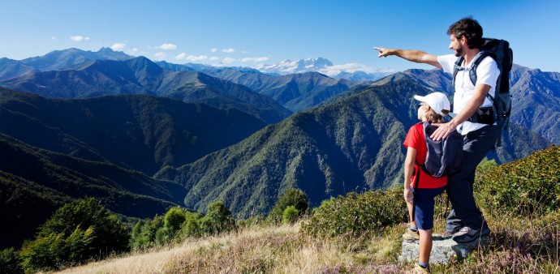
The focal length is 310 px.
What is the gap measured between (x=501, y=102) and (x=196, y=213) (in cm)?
6098

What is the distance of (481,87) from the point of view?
12.1ft

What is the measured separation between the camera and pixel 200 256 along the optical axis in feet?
20.9

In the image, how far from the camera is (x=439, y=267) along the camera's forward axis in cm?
421

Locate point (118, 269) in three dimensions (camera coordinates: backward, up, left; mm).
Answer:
(-6777, -2856, 3485)

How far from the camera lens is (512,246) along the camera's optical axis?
4277mm

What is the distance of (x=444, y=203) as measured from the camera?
7.69 metres

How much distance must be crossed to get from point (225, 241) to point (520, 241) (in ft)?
19.7

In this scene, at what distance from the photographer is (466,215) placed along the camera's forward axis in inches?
173

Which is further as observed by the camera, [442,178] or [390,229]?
[390,229]

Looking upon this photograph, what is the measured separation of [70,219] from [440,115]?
156 feet

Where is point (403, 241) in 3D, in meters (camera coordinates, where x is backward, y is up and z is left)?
(-4.88, -1.63, -1.92)

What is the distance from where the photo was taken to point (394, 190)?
30.5ft

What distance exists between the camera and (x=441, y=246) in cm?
442

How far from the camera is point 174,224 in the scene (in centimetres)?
5512

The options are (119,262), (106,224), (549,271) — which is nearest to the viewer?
(549,271)

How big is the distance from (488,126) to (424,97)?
87cm

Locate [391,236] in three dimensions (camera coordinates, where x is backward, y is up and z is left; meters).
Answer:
(-6.26, -1.98, -2.22)

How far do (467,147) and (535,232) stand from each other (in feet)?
6.19

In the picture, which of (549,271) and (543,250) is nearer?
(549,271)

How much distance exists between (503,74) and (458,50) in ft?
2.05

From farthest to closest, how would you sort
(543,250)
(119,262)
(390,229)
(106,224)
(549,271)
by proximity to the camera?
(106,224), (119,262), (390,229), (543,250), (549,271)
